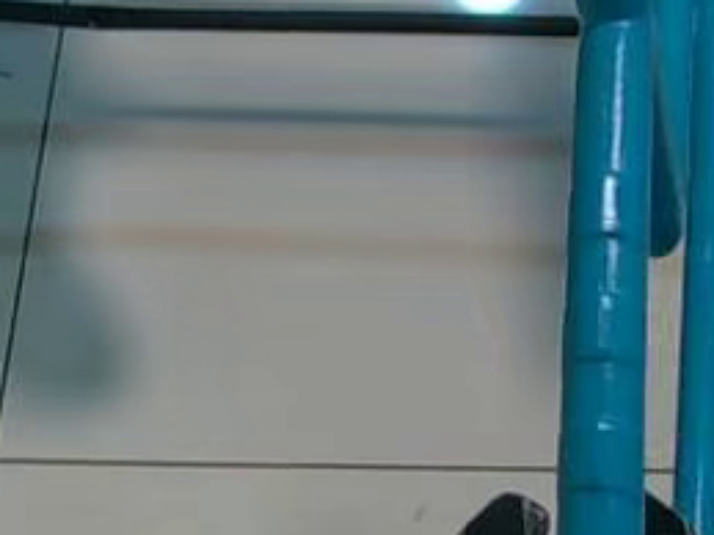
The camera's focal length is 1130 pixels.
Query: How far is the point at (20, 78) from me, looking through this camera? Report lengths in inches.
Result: 37.0 inches.
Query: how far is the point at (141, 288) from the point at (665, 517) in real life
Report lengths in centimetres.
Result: 78.7 centimetres.
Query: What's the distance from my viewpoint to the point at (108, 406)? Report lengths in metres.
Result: 0.806 metres.
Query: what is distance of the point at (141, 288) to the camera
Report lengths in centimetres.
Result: 85.0 centimetres.
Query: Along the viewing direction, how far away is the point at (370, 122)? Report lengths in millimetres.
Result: 915 millimetres.
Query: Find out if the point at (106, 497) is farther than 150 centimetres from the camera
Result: Nope.
